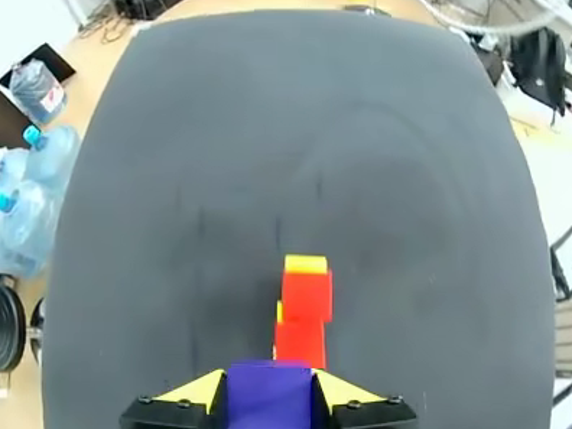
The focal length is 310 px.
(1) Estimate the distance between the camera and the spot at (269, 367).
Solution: ~10.3 centimeters
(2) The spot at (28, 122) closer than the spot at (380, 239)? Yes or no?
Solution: No
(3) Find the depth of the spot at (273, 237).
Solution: ~32.1 centimeters
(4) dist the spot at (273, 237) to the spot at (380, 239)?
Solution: ~11.6 centimeters
